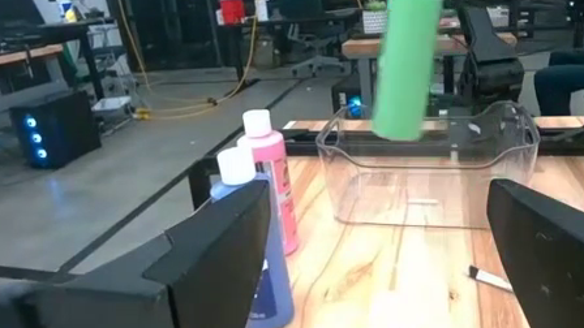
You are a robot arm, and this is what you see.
Q: From the camera's view, which way, left or right, would the gripper need to slide to meet the pink bottle near 262,139?
A: Left
Q: Suppose the wrist-camera picture is spun 180 degrees. Of the blue bottle near 271,314 or the green bottle near 416,5, which ends up closer to the image's top?
A: The blue bottle
Q: If the camera swivels sideways, in which direction, right or left, is the green bottle near 416,5 lost before it is ever centred?
A: Left
Q: If you swept your eyes down from the top edge of the picture, which of the pink bottle near 262,139 or the blue bottle near 271,314 would you come to first?
A: The pink bottle
Q: Suppose the green bottle near 416,5 and the pink bottle near 262,139 swapped positions. From the camera's view, which side of the green bottle near 416,5 would the pink bottle near 262,139 sit on, left or right?
A: Right
